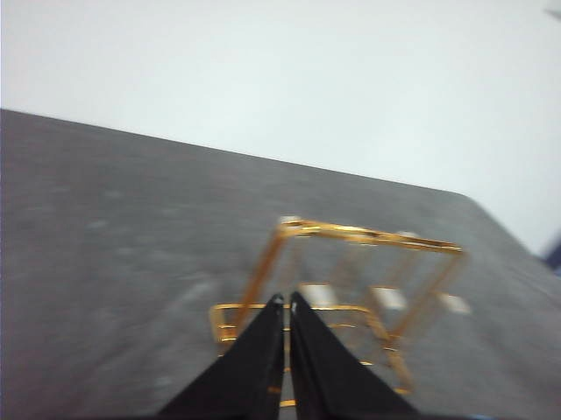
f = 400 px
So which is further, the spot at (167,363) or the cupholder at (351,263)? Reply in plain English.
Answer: Of the spot at (167,363) and the cupholder at (351,263), the one farther from the camera is the cupholder at (351,263).
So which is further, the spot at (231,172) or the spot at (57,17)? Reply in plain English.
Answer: Of the spot at (231,172) and the spot at (57,17), the one farther from the camera is the spot at (231,172).
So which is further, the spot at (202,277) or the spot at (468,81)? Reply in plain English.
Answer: Of the spot at (202,277) and the spot at (468,81), the one farther from the camera is the spot at (468,81).
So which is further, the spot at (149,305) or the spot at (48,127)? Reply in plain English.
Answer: Of the spot at (149,305) and the spot at (48,127), the one farther from the camera is the spot at (48,127).
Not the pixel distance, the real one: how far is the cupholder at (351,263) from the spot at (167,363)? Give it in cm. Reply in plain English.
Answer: Measured point to point, the cupholder at (351,263) and the spot at (167,363) are 36 cm apart.
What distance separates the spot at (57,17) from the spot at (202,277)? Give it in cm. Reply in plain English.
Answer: Straight-line distance, the spot at (57,17) to the spot at (202,277): 46 cm.
